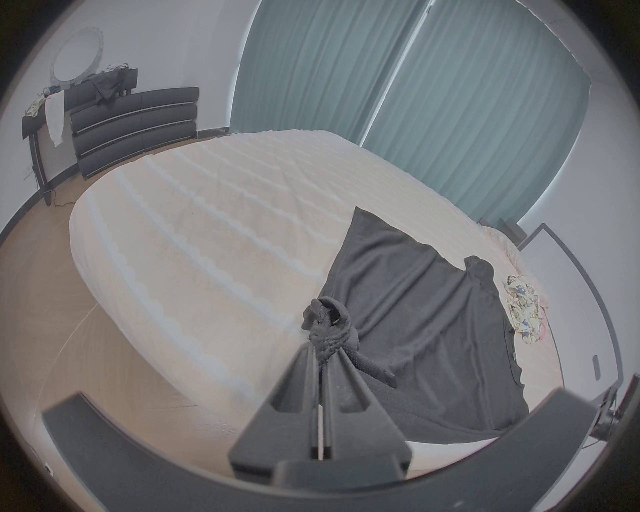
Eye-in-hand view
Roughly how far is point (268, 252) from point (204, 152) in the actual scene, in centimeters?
roughly 37.3cm
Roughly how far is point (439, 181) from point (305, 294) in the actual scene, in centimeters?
roughly 173.2cm
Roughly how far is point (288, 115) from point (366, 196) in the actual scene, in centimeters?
roughly 162.9cm
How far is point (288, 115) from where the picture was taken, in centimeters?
roughly 143.5cm
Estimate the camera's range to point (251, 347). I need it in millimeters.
roughly 147mm
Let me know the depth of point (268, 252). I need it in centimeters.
roughly 23.0cm
